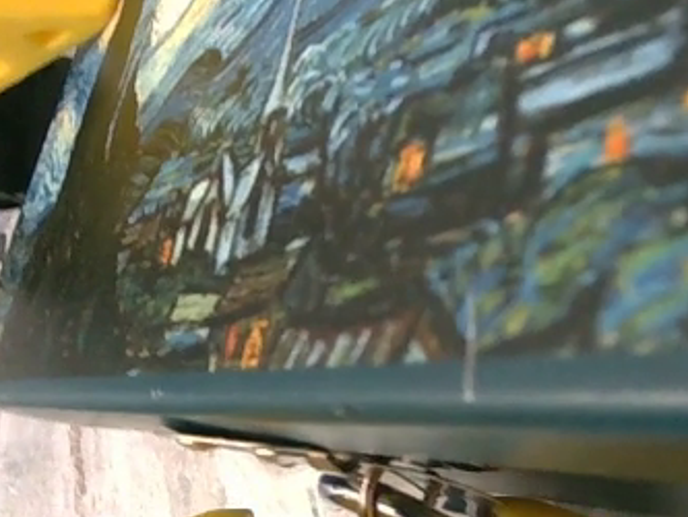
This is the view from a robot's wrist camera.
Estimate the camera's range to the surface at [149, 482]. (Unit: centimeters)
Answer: That's 24.9 cm.
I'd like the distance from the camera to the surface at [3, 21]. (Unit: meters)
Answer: 0.123 m or so.
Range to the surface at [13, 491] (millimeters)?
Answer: 368 mm.
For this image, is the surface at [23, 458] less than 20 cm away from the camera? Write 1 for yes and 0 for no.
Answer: 0
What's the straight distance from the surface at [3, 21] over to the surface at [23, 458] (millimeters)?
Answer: roughly 293 mm
